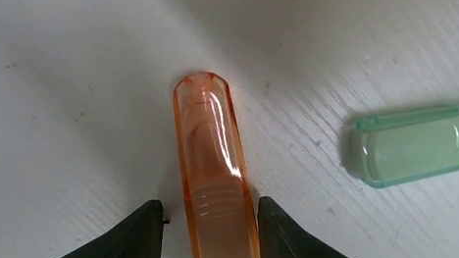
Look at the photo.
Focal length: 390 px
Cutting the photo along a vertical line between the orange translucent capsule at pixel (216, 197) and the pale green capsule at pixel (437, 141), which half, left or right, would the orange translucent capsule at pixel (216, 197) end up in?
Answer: left
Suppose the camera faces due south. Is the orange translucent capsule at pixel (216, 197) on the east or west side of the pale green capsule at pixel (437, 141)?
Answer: east
